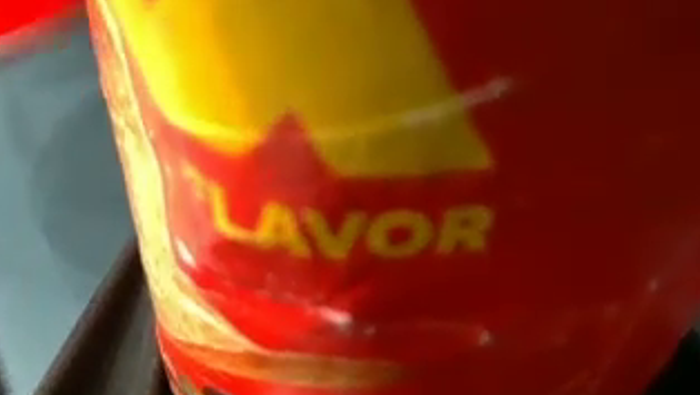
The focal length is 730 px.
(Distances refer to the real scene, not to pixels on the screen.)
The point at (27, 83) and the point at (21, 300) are 2.6 inches apart.
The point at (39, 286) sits 6.4 inches from the camera.
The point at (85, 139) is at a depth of 7.1 inches.
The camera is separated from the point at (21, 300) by 6.3 inches.
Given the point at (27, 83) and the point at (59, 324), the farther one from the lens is the point at (27, 83).
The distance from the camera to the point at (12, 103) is 7.6 inches.
